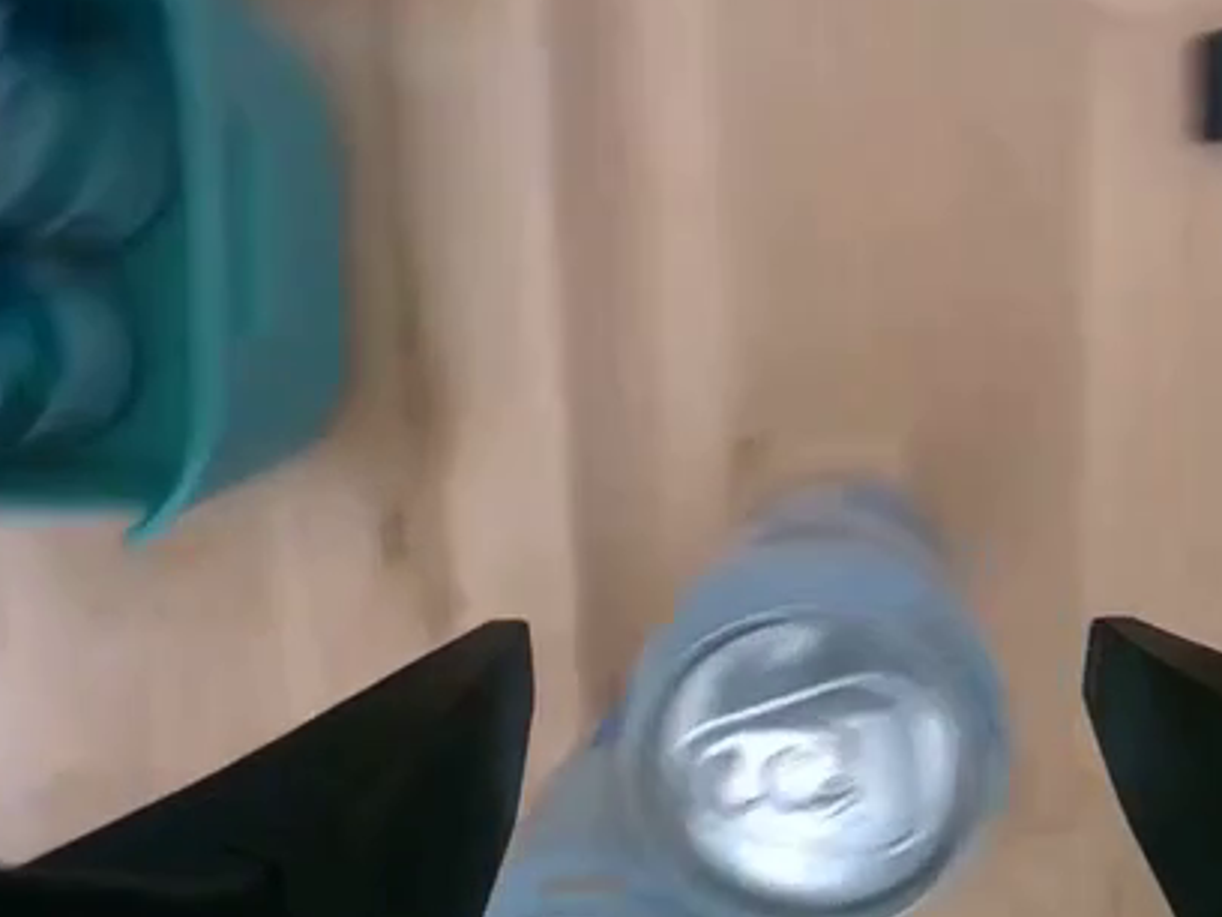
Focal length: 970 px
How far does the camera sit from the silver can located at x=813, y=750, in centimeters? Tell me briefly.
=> 15.0 centimeters, roughly.
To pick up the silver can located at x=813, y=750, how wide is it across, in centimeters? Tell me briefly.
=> It measures about 6.6 centimeters.
